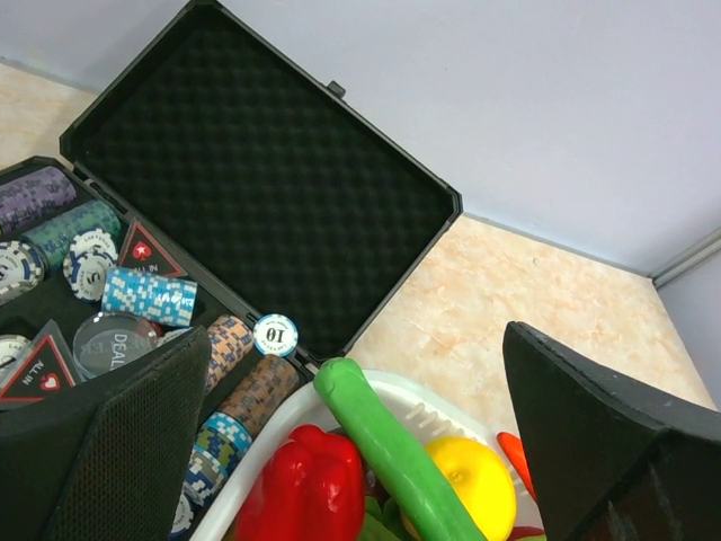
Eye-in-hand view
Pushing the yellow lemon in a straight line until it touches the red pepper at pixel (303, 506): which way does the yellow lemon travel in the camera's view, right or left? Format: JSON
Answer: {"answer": "left"}
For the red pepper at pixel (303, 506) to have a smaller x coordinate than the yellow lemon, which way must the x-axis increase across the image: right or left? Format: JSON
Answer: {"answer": "right"}
